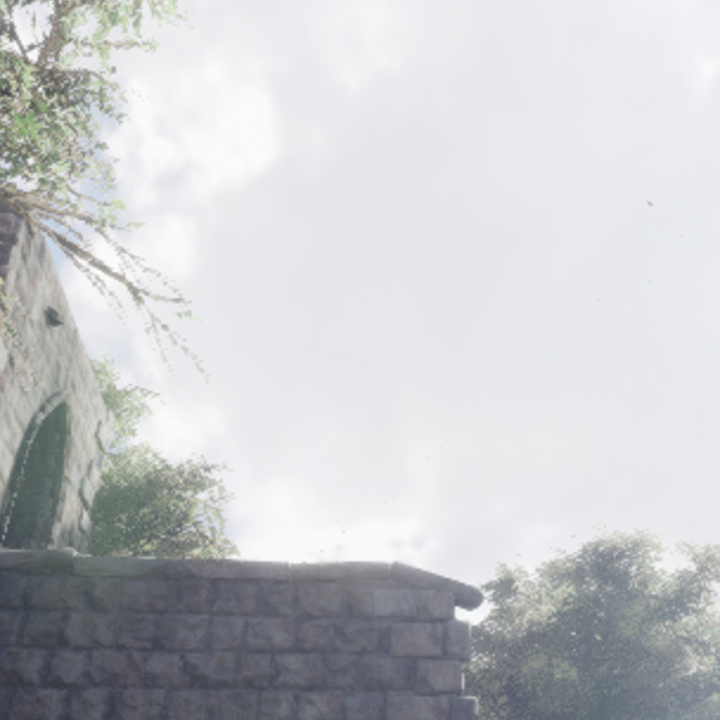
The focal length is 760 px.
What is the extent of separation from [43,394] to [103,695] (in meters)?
4.90

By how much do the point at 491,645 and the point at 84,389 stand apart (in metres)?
11.5

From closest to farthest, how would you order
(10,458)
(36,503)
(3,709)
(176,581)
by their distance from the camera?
(3,709) → (176,581) → (10,458) → (36,503)

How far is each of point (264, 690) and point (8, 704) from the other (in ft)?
8.62

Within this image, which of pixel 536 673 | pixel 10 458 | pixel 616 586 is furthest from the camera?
pixel 616 586

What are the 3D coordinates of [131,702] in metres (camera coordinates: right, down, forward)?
(-2.45, 3.81, 8.35)

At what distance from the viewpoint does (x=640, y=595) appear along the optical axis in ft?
59.0

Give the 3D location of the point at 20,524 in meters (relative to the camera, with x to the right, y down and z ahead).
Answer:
(-5.09, 2.64, 12.21)

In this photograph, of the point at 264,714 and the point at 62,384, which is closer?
the point at 264,714

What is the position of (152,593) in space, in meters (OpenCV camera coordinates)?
(-2.37, 2.81, 9.07)

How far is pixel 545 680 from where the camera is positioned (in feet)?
48.7

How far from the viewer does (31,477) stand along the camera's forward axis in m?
12.6

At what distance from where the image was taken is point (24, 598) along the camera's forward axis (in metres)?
8.93

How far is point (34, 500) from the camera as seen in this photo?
1233 cm

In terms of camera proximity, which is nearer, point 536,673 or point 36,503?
point 36,503

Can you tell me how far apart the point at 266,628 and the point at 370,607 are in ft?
4.14

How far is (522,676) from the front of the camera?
15005 millimetres

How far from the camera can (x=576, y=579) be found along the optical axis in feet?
58.7

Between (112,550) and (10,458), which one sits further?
(112,550)

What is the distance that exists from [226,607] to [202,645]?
1.64ft

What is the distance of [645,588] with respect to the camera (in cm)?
1712

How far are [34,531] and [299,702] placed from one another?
566cm

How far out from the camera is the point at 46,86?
491cm
